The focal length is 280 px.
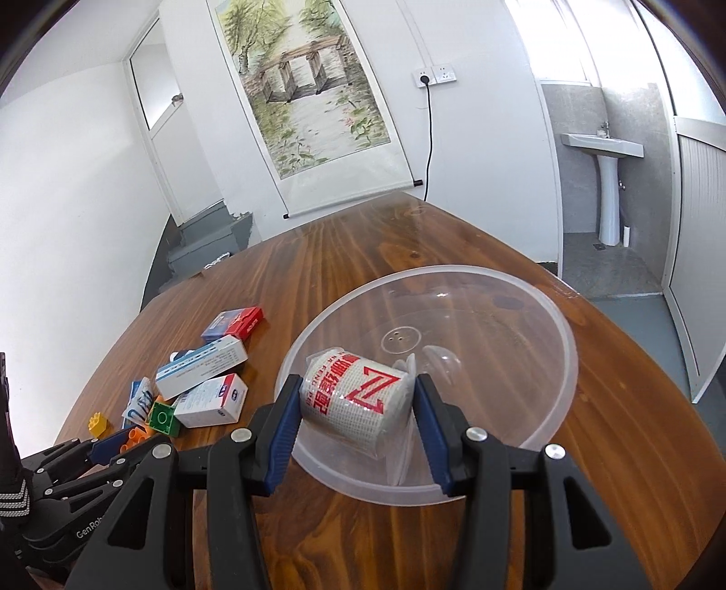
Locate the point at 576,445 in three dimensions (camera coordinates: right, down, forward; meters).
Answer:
(0.134, 0.083, 0.117)

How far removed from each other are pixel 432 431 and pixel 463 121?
1210 millimetres

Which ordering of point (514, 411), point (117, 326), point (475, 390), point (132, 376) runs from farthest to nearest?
1. point (117, 326)
2. point (132, 376)
3. point (475, 390)
4. point (514, 411)

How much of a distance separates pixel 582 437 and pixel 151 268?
239.9 cm

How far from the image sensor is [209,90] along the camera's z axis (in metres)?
1.082

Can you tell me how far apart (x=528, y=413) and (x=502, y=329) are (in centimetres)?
8.8

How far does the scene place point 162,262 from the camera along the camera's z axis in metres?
1.819

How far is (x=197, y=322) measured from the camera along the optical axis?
0.470 meters

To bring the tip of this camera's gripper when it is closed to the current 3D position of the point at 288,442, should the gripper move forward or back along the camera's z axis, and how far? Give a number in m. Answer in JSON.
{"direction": "back", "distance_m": 0.043}

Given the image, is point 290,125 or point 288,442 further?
point 290,125

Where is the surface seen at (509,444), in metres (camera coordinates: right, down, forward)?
(0.093, 0.082, 0.138)

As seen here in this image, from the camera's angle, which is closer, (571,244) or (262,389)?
(262,389)

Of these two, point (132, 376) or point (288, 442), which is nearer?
point (288, 442)

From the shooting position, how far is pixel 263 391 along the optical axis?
0.256 metres

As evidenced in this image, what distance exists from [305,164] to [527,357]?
1380 millimetres

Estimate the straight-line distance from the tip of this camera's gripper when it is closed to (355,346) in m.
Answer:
0.138

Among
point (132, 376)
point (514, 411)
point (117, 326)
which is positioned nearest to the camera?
point (514, 411)

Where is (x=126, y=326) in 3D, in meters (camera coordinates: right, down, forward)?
(-1.645, 0.115, 1.481)

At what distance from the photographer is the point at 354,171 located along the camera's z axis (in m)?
1.203

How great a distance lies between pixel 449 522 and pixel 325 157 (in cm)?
139.8

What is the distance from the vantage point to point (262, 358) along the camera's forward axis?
0.997 feet

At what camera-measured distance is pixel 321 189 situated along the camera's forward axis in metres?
1.320

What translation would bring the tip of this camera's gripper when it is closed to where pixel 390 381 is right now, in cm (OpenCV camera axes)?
(1.1, -1.0, -2.8)

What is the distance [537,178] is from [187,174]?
2201 mm

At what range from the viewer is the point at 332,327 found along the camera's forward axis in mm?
269

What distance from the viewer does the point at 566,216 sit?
1.553 metres

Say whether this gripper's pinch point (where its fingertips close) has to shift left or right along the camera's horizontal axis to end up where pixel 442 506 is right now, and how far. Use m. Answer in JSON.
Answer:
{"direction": "right", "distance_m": 0.047}
